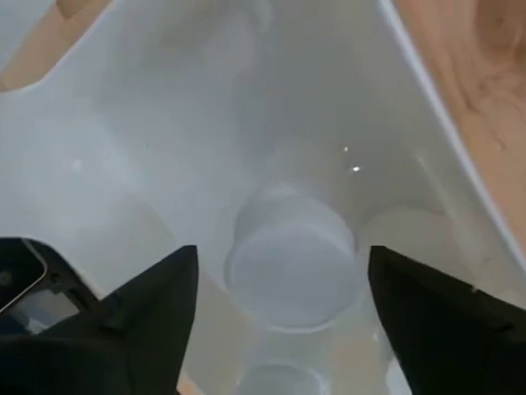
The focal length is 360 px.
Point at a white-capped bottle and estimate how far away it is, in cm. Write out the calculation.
Location: (290, 257)
Opposite edges: (290, 194), (290, 331)
Size in the image = 331 - 194 = 137 px
True size ≈ 3.9 cm
Depth = focal length * true size / size in the image = 360 * 3.9 / 137 = 10.2 cm
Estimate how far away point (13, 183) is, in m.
0.126
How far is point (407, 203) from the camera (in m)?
0.157
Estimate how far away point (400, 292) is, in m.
0.087
